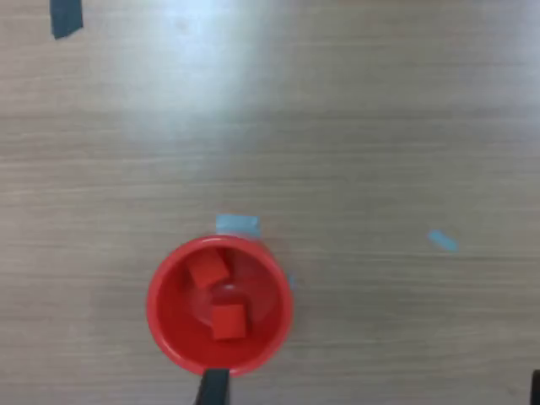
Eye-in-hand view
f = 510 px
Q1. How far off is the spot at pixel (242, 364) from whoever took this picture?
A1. 13.7 in

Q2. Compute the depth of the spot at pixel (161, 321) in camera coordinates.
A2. 13.7 in

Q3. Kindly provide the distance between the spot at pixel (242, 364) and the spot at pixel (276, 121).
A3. 7.0 in

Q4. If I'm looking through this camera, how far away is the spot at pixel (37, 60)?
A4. 15.2 in

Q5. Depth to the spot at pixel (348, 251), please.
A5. 16.0 in

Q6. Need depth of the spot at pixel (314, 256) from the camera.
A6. 16.0 in

